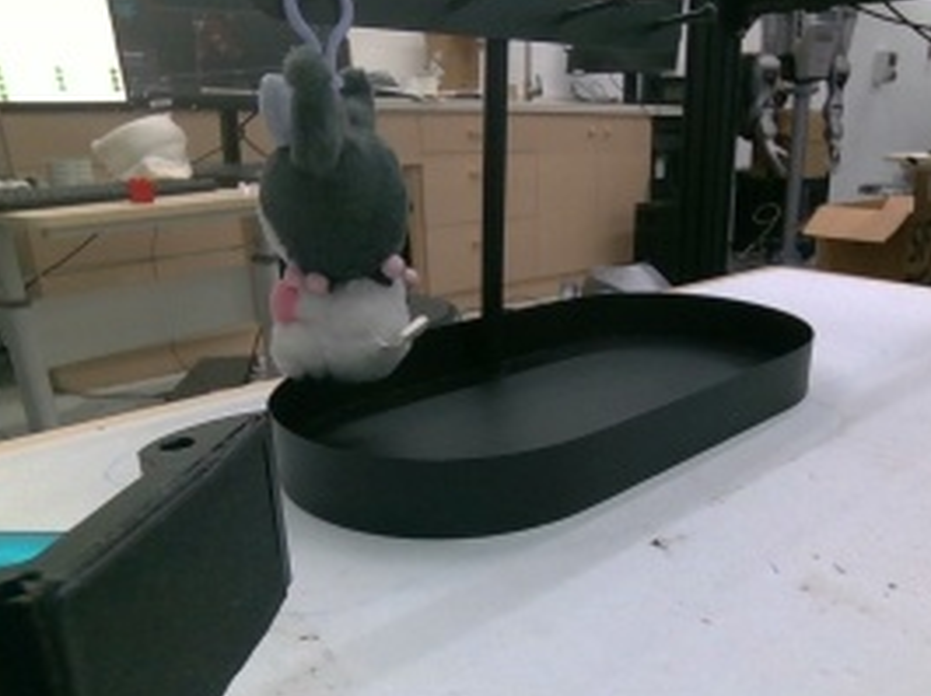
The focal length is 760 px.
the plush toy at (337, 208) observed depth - 29 cm.
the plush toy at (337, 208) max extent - 12 cm.
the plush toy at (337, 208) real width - 6 cm.
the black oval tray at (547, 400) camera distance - 39 cm.
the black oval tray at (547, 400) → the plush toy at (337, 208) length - 14 cm.
